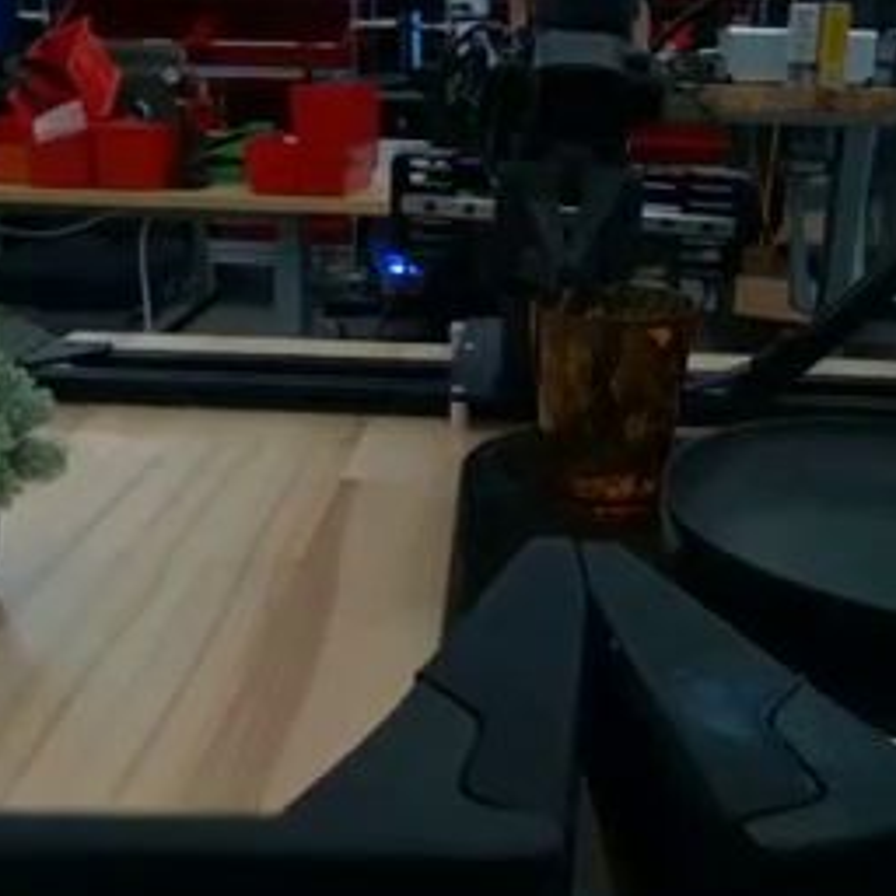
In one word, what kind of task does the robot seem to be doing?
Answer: Manipulation
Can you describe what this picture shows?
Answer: A dark gripper is held over a light wooden table near an amber tumbler and a round black pan-like object, with red bins and workshop benches in the background.
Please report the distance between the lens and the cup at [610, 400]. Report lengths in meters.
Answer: 0.600 metres
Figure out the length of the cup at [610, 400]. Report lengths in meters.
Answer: 0.130 metres
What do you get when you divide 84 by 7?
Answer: Dividing 84 by 7 gives 12.
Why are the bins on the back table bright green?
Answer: The bins on the back table are actually red.
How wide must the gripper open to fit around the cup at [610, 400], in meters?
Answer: 0.075 metres
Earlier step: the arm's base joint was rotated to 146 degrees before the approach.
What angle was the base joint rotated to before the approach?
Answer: The base joint was rotated to 146 degrees.
